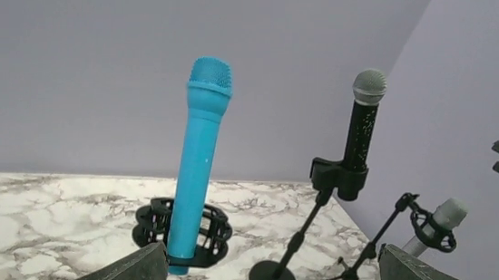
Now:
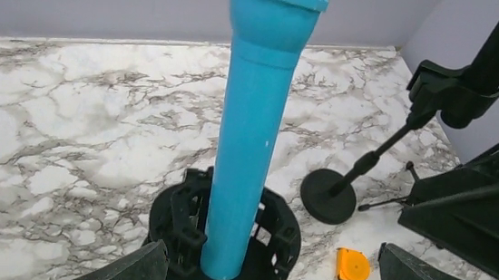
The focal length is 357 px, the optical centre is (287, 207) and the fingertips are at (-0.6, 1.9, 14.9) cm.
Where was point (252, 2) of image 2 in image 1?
[197, 90]
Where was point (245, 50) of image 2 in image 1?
[194, 113]
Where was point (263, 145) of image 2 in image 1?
[204, 161]
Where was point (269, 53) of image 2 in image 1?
[206, 113]
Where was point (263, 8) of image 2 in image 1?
[203, 93]
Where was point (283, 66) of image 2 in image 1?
[214, 120]
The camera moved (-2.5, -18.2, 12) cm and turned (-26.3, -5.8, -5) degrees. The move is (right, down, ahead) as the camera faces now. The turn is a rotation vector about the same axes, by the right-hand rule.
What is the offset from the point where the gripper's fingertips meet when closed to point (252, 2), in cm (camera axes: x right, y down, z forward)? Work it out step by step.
In image 1: (197, 90)
Lens distortion: small
Corrected for the turn = (197, 90) rotated by (26.3, 5.8, 5) degrees = (234, -146)
Disparity in y = -146 - 2 = -148 px
Pixels from centre = -146 - 207 = -353 px
Depth = (focal length × move down - pixels from centre × move ahead) / disparity = (357 × (-18.2) - (-353) × 12) / (-148) = (-6497.4 - (-4236)) / (-148) = -2261.4 / (-148) = 15.3 cm
Right of the camera = (x - centre x) × depth / focal length = (252 - 287) × 15.3 / 357 = -1.5 cm
Down from the camera = (y - centre y) × depth / focal length = (2 - 207) × 15.3 / 357 = -8.8 cm
From the fingertips = (right, down, depth) - fingertips = (-1.5, -8.8, 15.3) - (-0.6, 1.9, 14.9) = (-0.9, -10.7, 0.4) cm
Between the fingers? no
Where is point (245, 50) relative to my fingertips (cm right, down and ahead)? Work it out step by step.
In image 1: (194, 113)
Lens distortion: small
Corrected for the turn = (194, 113) rotated by (26.3, 5.8, 5) degrees = (231, -108)
Disparity in y = -108 - 50 = -158 px
Pixels from centre = -108 - 207 = -315 px
Depth = (focal length × move down - pixels from centre × move ahead) / disparity = (357 × (-18.2) - (-315) × 12) / (-158) = (-6497.4 - (-3780)) / (-158) = -2717.4 / (-158) = 17.2 cm
Right of the camera = (x - centre x) × depth / focal length = (245 - 287) × 17.2 / 357 = -2.0 cm
Down from the camera = (y - centre y) × depth / focal length = (50 - 207) × 17.2 / 357 = -7.6 cm
From the fingertips = (right, down, depth) - fingertips = (-2.0, -7.6, 17.2) - (-0.6, 1.9, 14.9) = (-1.4, -9.5, 2.3) cm
Between the fingers? no
